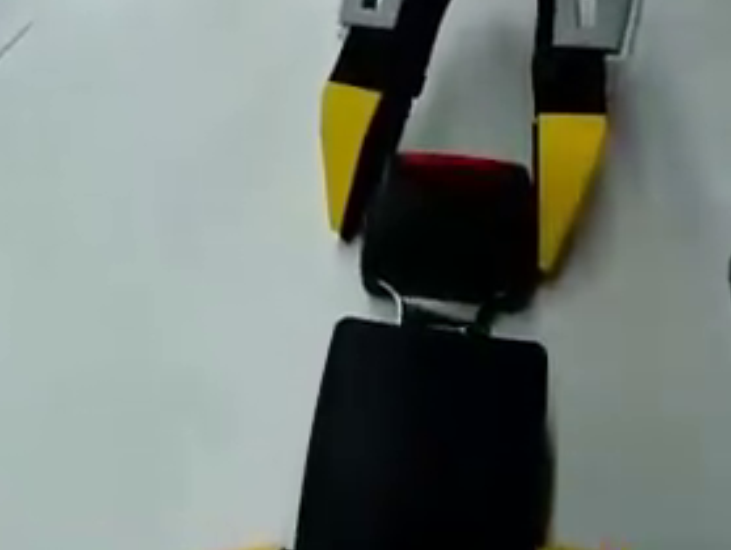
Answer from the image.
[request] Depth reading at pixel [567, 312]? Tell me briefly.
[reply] 16 centimeters.
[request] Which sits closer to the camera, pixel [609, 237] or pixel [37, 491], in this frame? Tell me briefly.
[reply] It looks like pixel [37, 491] is nearer.
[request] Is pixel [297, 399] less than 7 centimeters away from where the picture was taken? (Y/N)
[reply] N
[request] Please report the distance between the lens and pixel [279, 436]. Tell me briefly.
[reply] Somewhere near 14 centimeters.
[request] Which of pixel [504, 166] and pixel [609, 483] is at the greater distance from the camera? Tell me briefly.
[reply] That would be pixel [504, 166].
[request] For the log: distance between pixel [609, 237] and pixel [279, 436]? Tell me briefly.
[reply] Close to 12 centimeters.
